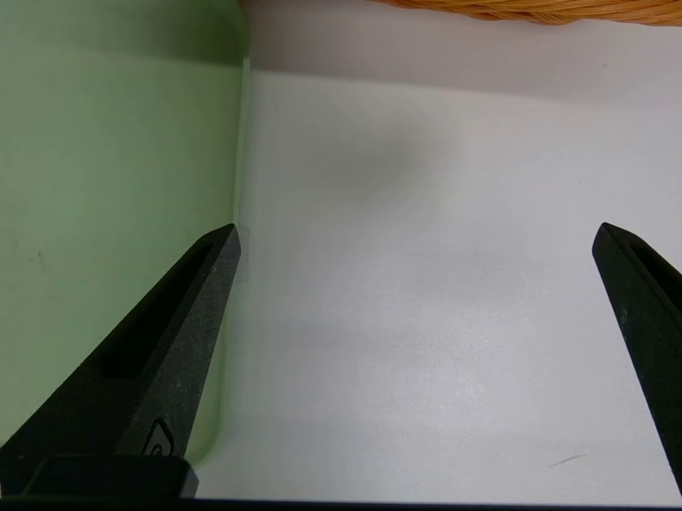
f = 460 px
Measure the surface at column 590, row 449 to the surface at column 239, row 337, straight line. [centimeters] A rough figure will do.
22 cm

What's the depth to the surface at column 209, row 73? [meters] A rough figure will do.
0.26 m

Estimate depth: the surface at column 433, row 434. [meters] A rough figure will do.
0.26 m

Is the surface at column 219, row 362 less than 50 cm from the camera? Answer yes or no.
yes

